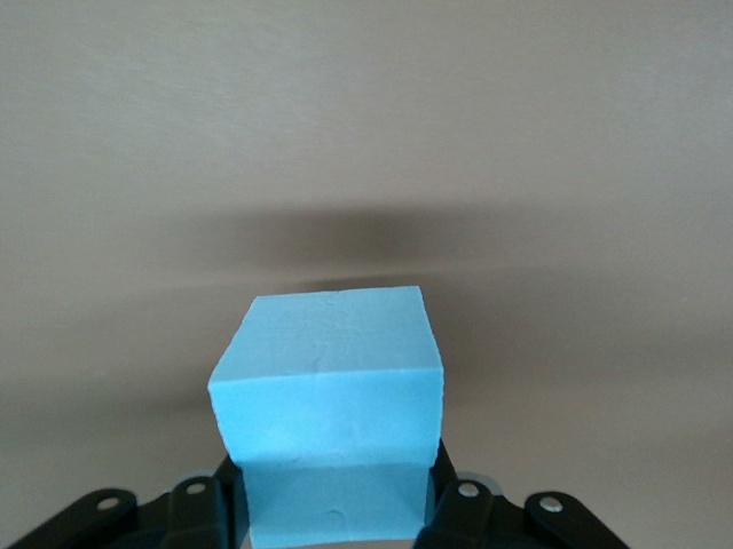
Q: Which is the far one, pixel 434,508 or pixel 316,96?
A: Pixel 316,96
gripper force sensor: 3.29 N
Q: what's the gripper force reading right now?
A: 3.29 N
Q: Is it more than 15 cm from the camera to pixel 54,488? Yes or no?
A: Yes
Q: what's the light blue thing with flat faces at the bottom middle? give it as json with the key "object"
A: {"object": "block"}
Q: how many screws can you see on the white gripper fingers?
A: the fingers are black, with four screws showing
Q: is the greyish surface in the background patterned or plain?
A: plain, with soft shadows
